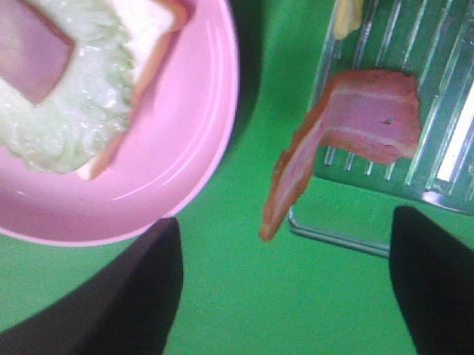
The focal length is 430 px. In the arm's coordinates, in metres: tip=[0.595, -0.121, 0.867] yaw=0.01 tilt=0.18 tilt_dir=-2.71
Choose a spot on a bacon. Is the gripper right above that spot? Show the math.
Bacon: at (347, 130)
Where the gripper would land: (293, 176)
Gap right in the image ≈ 0.020 m
Gap up in the image ≈ -0.015 m, after correcting for the viewing angle (in raw pixels, the point is above the landing spot)
Image right, in the arm's axes = (cos(yaw), sin(yaw)) = (cos(0.01), sin(0.01)) = (1.000, 0.010)
Image up, in the arm's axes = (-sin(yaw), cos(yaw)) = (-0.010, 1.000)
Move = gap right × image right + gap up × image up = 0.020 × (1.000, 0.010) + (-0.015) × (-0.010, 1.000) = (0.020, -0.015) m
Target = tip + move = (0.595, -0.121) + (0.020, -0.015) = (0.615, -0.136) m
Distance to move = √(0.020² + (-0.015)²) = 0.025 m
Lined up (within 0.02 m)? 0.025 ≥ 0.02, so no
